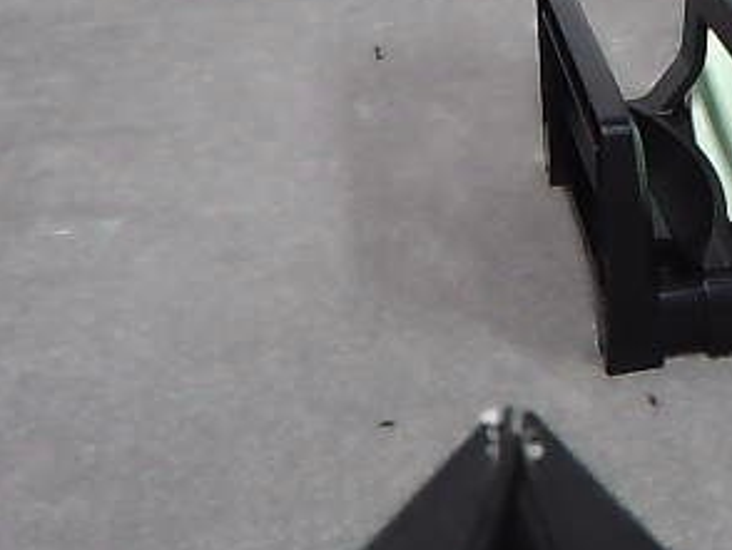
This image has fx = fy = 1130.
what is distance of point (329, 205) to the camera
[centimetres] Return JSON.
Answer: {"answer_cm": 40.6}
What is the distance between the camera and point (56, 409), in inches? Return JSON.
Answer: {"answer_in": 13.2}
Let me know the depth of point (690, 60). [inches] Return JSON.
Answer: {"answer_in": 14.6}
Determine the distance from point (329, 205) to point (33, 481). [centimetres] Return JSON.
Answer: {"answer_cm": 14.2}
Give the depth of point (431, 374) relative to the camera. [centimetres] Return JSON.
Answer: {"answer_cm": 32.4}
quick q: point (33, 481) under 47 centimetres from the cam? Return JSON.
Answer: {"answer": true}
